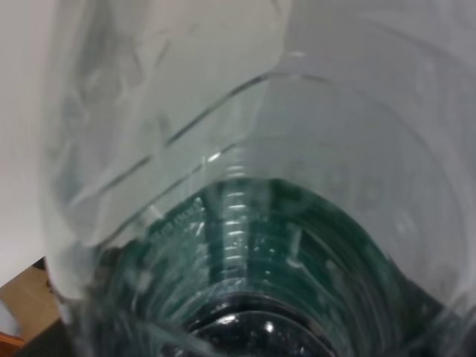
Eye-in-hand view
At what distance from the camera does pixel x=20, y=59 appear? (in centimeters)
22.0
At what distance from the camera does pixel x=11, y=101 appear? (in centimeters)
23.6
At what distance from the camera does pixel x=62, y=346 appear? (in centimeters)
8.8
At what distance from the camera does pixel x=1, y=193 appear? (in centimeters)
28.9
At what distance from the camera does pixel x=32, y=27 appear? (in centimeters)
21.1
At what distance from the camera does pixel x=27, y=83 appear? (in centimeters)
23.4
